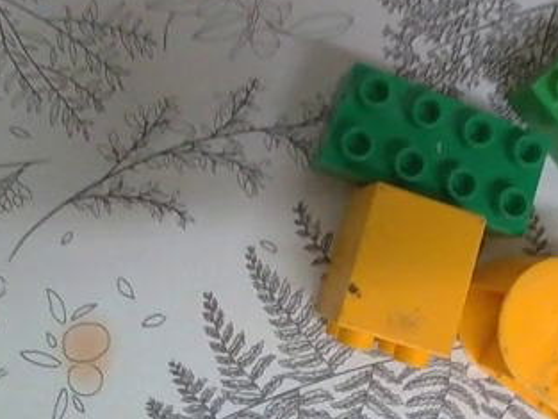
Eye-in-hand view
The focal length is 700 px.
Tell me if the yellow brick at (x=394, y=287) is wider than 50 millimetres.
No

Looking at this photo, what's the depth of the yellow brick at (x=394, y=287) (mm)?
Around 180 millimetres

